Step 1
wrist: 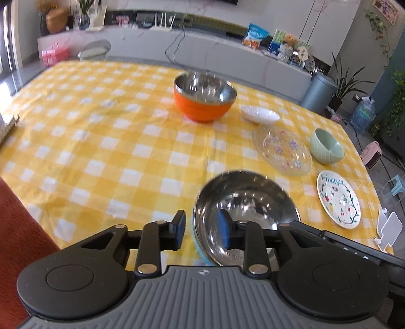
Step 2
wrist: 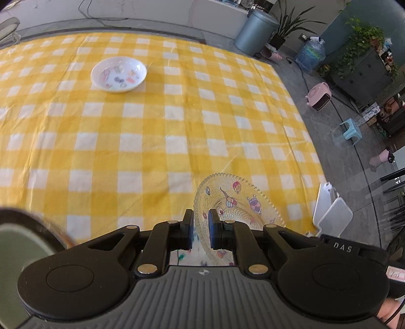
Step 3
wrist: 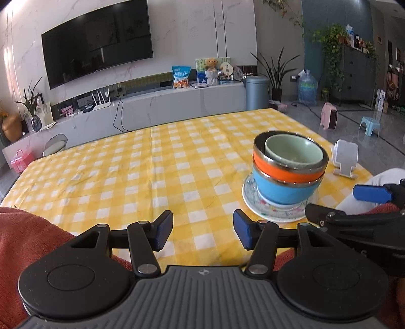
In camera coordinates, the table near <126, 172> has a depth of 18.3 in.
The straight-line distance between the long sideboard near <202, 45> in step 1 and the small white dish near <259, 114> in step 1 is 52.9 in.
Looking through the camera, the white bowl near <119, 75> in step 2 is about 11.0 in away.
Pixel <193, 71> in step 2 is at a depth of 13.8 in.
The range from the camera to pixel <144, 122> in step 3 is 70.2 in.
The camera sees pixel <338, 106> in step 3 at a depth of 84.4 in.
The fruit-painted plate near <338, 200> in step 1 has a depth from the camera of 12.8 in.
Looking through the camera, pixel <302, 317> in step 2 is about 1.4 in away.
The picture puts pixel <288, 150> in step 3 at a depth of 12.1 in.
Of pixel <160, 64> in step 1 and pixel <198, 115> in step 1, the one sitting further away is pixel <160, 64> in step 1.
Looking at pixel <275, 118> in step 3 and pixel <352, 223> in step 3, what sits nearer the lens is pixel <352, 223> in step 3.
